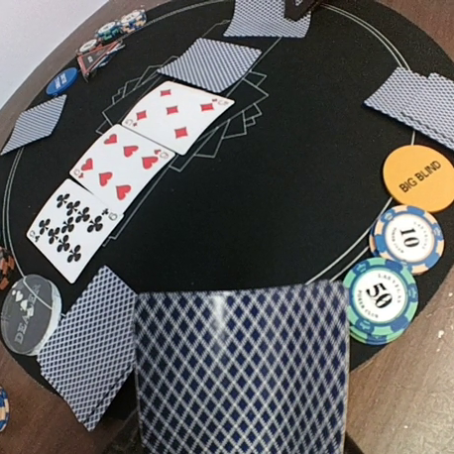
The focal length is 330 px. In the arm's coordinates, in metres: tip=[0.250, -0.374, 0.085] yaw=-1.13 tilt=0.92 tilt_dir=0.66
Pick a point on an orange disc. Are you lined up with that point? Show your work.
Orange disc: at (419, 175)
Going straight down, the gripper lands at: (269, 413)
Offset right in the image ≈ 0.099 m
Offset up in the image ≈ 0.123 m
Image right, in the arm's axes = (cos(yaw), sin(yaw)) = (cos(-1.13), sin(-1.13)) = (0.427, -0.904)
Image up, in the arm's axes = (-sin(yaw), cos(yaw)) = (0.904, 0.427)
Move = offset right · image right + offset up · image up = 0.099 · (0.427, -0.904) + 0.123 · (0.904, 0.427) = (0.153, -0.037) m
New position = tip + move = (0.250, -0.374) + (0.153, -0.037) = (0.403, -0.411) m
Distance to move = √(0.153² + (-0.037)²) = 0.157 m
Lined up (within 0.02 m)? 0.157 ≥ 0.02, so no
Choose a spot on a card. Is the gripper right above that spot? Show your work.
Card: at (75, 222)
Going straight down, the gripper lands at: (269, 413)
Offset right in the image ≈ -0.142 m
Offset up in the image ≈ 0.128 m
Image right, in the arm's axes = (cos(yaw), sin(yaw)) = (cos(-1.13), sin(-1.13)) = (0.427, -0.904)
Image up, in the arm's axes = (-sin(yaw), cos(yaw)) = (0.904, 0.427)
Move = offset right · image right + offset up · image up = -0.142 · (0.427, -0.904) + 0.128 · (0.904, 0.427) = (0.055, 0.183) m
New position = tip + move = (0.250, -0.374) + (0.055, 0.183) = (0.305, -0.191) m
Distance to move = √(0.055² + 0.183²) = 0.191 m
Lined up (within 0.02 m)? 0.191 ≥ 0.02, so no
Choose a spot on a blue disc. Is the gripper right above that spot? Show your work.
Blue disc: at (64, 79)
Going straight down, the gripper lands at: (269, 413)
Offset right in the image ≈ -0.230 m
Offset up in the image ≈ 0.346 m
Image right, in the arm's axes = (cos(yaw), sin(yaw)) = (cos(-1.13), sin(-1.13)) = (0.427, -0.904)
Image up, in the arm's axes = (-sin(yaw), cos(yaw)) = (0.904, 0.427)
Move = offset right · image right + offset up · image up = -0.230 · (0.427, -0.904) + 0.346 · (0.904, 0.427) = (0.215, 0.356) m
New position = tip + move = (0.250, -0.374) + (0.215, 0.356) = (0.465, -0.018) m
Distance to move = √(0.215² + 0.356²) = 0.416 m
Lined up (within 0.02 m)? 0.416 ≥ 0.02, so no
